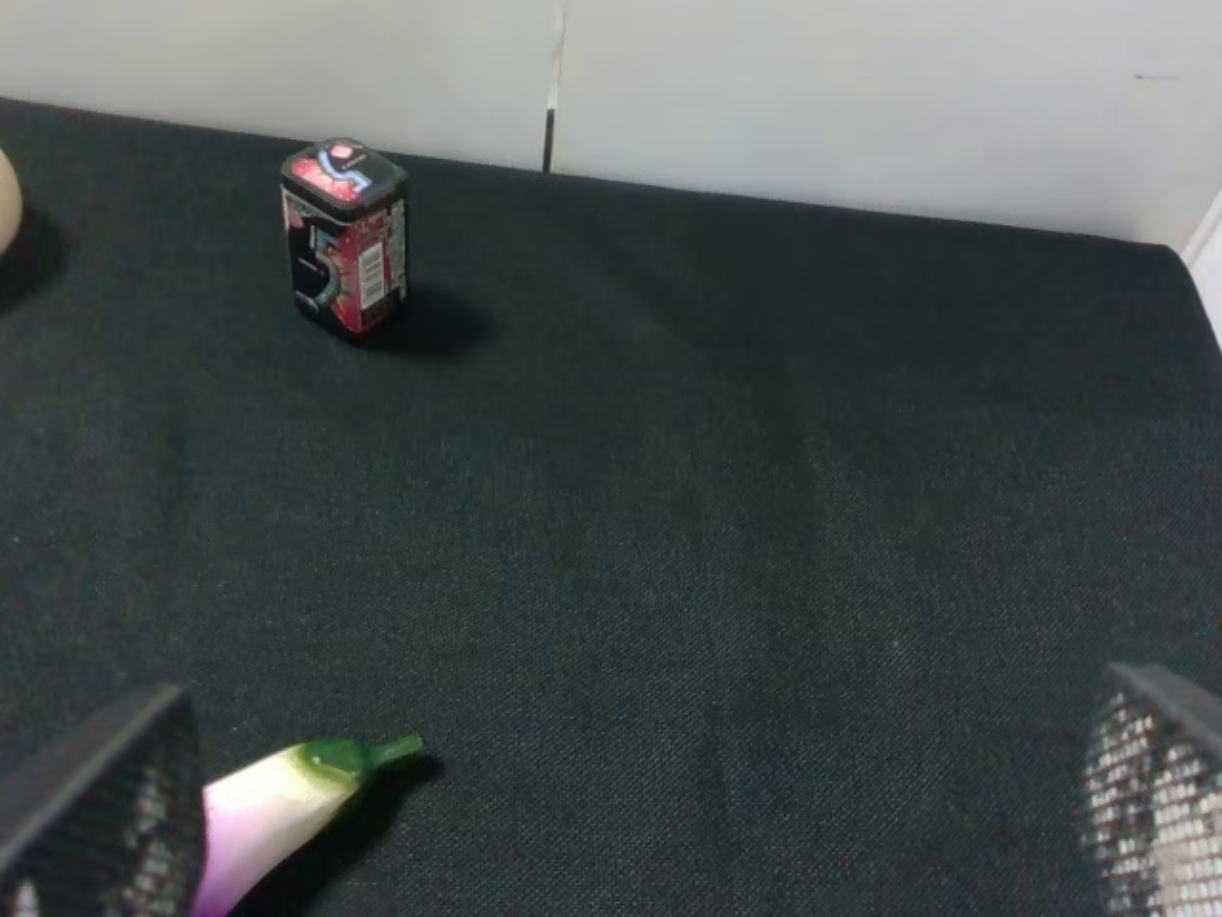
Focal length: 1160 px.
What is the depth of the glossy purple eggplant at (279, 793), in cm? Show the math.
Physical size: about 2.9 cm
Edges: (254, 763), (314, 835)
Apparent size = sqrt((314 - 254)^2 + (835 - 763)^2) = 94 px
Depth = focal length * physical size / apparent size = 1160 * 2.9 / 94 = 35.8 cm
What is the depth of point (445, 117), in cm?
65.2
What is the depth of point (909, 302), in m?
0.623
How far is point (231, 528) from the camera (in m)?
0.462
